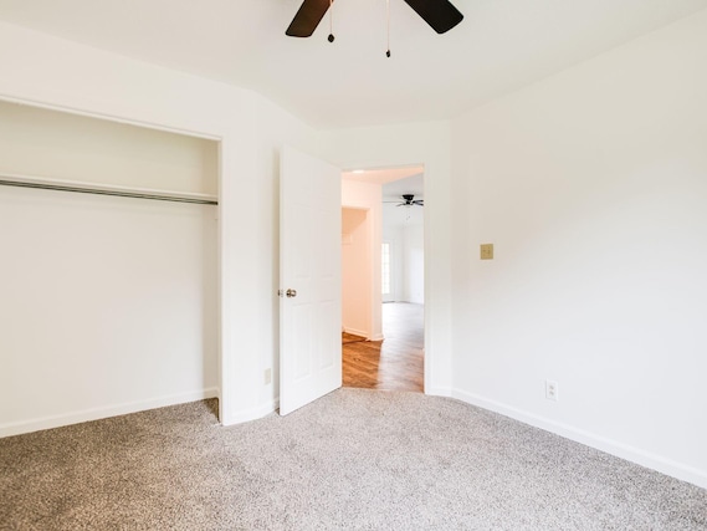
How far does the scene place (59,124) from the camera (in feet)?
8.42

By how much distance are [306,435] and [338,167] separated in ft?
7.22

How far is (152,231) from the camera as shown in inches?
112

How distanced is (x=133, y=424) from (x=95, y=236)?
4.44 feet

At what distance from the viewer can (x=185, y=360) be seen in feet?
9.82

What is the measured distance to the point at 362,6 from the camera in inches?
68.6

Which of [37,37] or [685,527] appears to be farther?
[37,37]

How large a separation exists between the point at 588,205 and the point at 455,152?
3.84ft

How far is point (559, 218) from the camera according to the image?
7.54 feet

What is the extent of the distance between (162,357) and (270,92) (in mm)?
2205

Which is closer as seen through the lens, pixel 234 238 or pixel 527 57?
pixel 527 57

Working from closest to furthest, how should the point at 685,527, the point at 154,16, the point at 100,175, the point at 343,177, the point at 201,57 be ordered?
the point at 685,527, the point at 154,16, the point at 201,57, the point at 100,175, the point at 343,177

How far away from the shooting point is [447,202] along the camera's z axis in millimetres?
3013

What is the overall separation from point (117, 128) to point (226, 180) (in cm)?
99

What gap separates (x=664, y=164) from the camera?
1.84m

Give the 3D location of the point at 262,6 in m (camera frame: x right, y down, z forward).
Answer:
(-0.44, -1.25, 1.76)

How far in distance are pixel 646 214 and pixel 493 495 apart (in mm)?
1695

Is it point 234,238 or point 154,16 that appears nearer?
point 154,16

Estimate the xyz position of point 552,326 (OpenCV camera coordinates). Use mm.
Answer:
(1341, 410, 2339)

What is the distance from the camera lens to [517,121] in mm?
2546

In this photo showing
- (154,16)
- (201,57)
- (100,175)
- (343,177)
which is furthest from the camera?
(343,177)

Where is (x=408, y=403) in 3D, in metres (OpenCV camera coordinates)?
(0.45, 1.12, 2.88)

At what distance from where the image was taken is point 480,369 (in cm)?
280
